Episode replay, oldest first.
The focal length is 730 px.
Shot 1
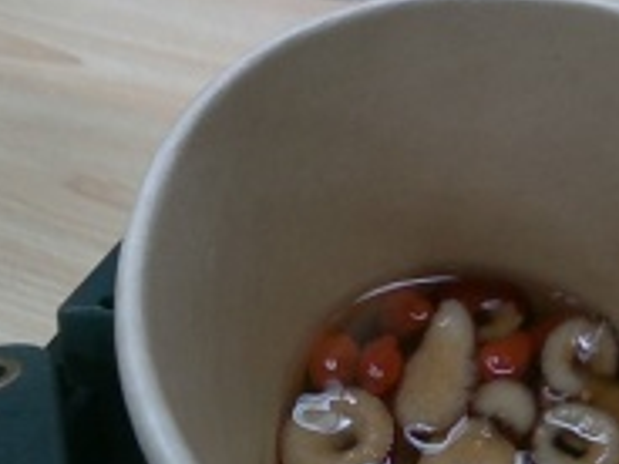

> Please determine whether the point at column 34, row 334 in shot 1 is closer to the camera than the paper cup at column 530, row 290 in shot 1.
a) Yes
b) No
b
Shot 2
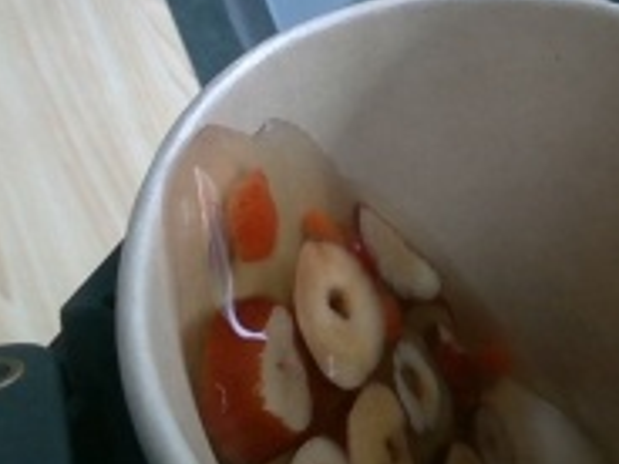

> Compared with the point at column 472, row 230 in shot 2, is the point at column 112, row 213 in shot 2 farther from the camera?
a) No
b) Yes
b
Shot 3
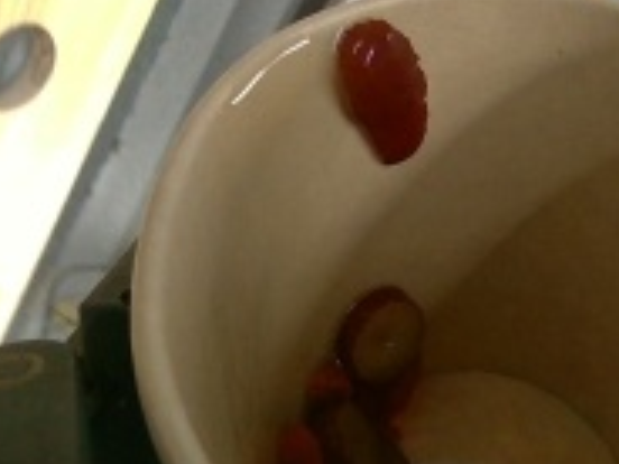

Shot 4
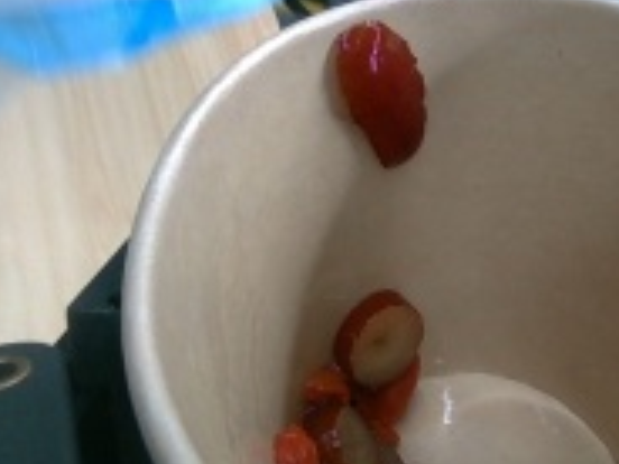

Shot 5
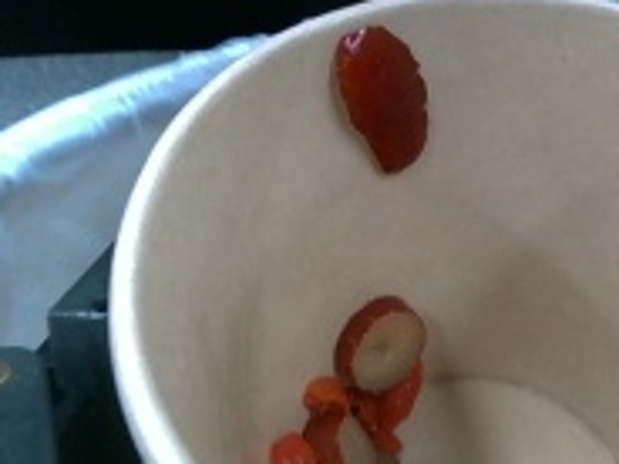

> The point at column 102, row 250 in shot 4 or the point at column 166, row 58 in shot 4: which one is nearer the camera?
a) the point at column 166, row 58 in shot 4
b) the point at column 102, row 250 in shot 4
b
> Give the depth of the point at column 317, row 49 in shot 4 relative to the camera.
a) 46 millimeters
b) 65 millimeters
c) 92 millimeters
c
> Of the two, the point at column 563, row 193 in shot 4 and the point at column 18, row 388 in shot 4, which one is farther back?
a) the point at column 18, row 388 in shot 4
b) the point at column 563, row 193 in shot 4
b
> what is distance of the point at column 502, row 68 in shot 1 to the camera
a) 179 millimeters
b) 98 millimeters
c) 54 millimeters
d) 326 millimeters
b
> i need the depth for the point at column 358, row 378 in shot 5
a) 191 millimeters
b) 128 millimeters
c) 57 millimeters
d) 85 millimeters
b
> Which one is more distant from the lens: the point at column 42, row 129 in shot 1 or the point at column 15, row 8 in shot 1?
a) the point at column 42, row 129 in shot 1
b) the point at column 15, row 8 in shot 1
b
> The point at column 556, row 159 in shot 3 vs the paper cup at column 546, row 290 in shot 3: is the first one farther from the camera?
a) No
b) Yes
a
